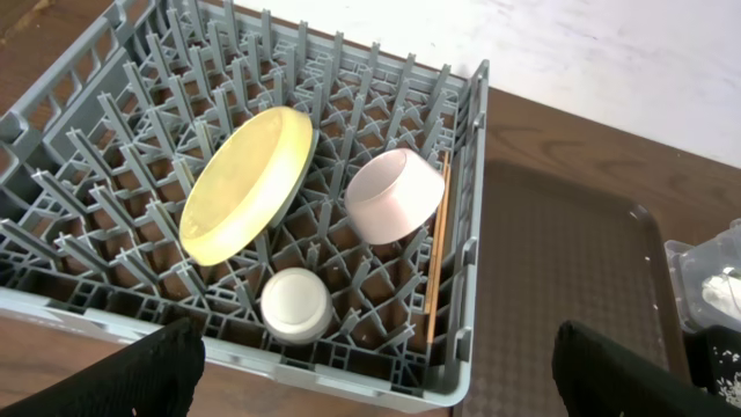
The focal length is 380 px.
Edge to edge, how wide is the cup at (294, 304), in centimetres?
Roughly 6.2 centimetres.

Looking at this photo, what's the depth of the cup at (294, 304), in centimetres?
The cup at (294, 304) sits about 32.6 centimetres away.

